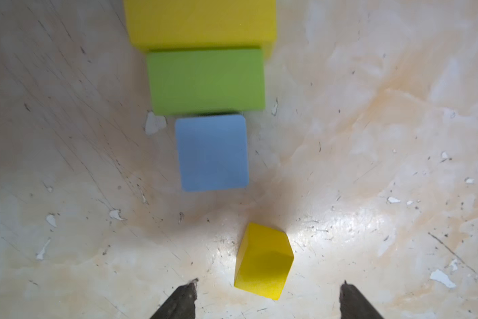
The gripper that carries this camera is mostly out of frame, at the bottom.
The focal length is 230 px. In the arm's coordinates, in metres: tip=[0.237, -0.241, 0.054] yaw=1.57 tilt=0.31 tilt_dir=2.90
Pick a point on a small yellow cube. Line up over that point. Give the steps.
Small yellow cube: pixel (264, 261)
Where the gripper would land: (259, 271)
Error right in the picture ≈ 0.003 m
Error up in the picture ≈ 0.005 m
Picture right, in the arm's axes = (cos(yaw), sin(yaw)) = (cos(1.57), sin(1.57)) = (0.001, 1.000)
Picture up, in the arm's axes = (-sin(yaw), cos(yaw)) = (-1.000, 0.001)
Move = error right × picture right + error up × picture up = 0.003 × (0.001, 1.000) + 0.005 × (-1.000, 0.001) = (-0.005, 0.003) m
Goal = tip + move = (0.237, -0.241) + (-0.005, 0.003) = (0.232, -0.238) m
Length of the move = √((-0.005)² + 0.003²) = 0.006 m
Lined up before the move (within 0.02 m)? 0.006 < 0.02, so yes
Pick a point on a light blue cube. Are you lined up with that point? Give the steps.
Light blue cube: pixel (213, 153)
Where the gripper would land: (259, 271)
Error right in the picture ≈ -0.020 m
Error up in the picture ≈ 0.056 m
Picture right, in the arm's axes = (cos(yaw), sin(yaw)) = (cos(1.57), sin(1.57)) = (0.001, 1.000)
Picture up, in the arm's axes = (-sin(yaw), cos(yaw)) = (-1.000, 0.001)
Move = error right × picture right + error up × picture up = -0.020 × (0.001, 1.000) + 0.056 × (-1.000, 0.001) = (-0.056, -0.020) m
Goal = tip + move = (0.237, -0.241) + (-0.056, -0.020) = (0.181, -0.261) m
Length of the move = √((-0.056)² + (-0.020)²) = 0.059 m
Lined up (within 0.02 m)? 0.059 ≥ 0.02, so no
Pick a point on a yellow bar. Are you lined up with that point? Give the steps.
Yellow bar: pixel (198, 9)
Where the gripper would land: (259, 271)
Error right in the picture ≈ -0.023 m
Error up in the picture ≈ 0.109 m
Picture right, in the arm's axes = (cos(yaw), sin(yaw)) = (cos(1.57), sin(1.57)) = (0.001, 1.000)
Picture up, in the arm's axes = (-sin(yaw), cos(yaw)) = (-1.000, 0.001)
Move = error right × picture right + error up × picture up = -0.023 × (0.001, 1.000) + 0.109 × (-1.000, 0.001) = (-0.109, -0.023) m
Goal = tip + move = (0.237, -0.241) + (-0.109, -0.023) = (0.128, -0.264) m
Length of the move = √((-0.109)² + (-0.023)²) = 0.111 m
Lined up (within 0.02 m)? 0.111 ≥ 0.02, so no
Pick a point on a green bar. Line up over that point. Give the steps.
Green bar: pixel (206, 82)
Where the gripper would land: (259, 271)
Error right in the picture ≈ -0.022 m
Error up in the picture ≈ 0.085 m
Picture right, in the arm's axes = (cos(yaw), sin(yaw)) = (cos(1.57), sin(1.57)) = (0.001, 1.000)
Picture up, in the arm's axes = (-sin(yaw), cos(yaw)) = (-1.000, 0.001)
Move = error right × picture right + error up × picture up = -0.022 × (0.001, 1.000) + 0.085 × (-1.000, 0.001) = (-0.085, -0.022) m
Goal = tip + move = (0.237, -0.241) + (-0.085, -0.022) = (0.152, -0.263) m
Length of the move = √((-0.085)² + (-0.022)²) = 0.088 m
Lined up before the move (within 0.02 m)? 0.088 ≥ 0.02, so no
